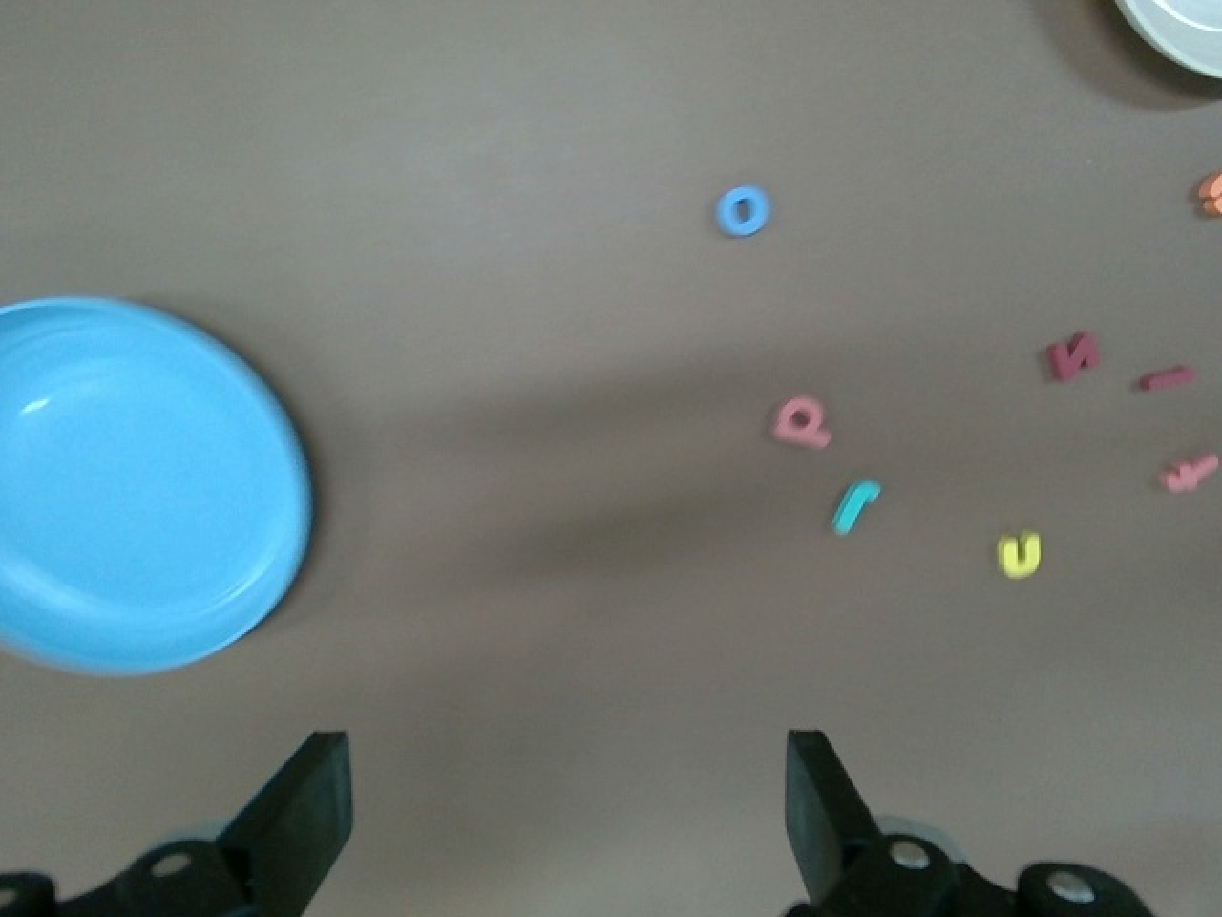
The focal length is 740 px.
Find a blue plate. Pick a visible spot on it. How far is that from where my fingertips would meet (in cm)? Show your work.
Where the fingertips would meet: at (570, 746), depth ≈ 16.4 cm
Blue plate: at (155, 478), depth ≈ 39.1 cm
Forward = object depth - fingertip depth = 39.1 - 16.4 = 22.7 cm
Right of the fingertips ≈ -23.5 cm
Down from the fingertips ≈ -5.6 cm
Distance = √(forward² + right² + down²) = √(22.7² + (-23.5)² + (-5.6)²) = 33.1 cm
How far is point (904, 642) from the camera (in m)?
0.467
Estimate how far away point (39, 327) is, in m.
0.360
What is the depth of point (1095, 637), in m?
0.481
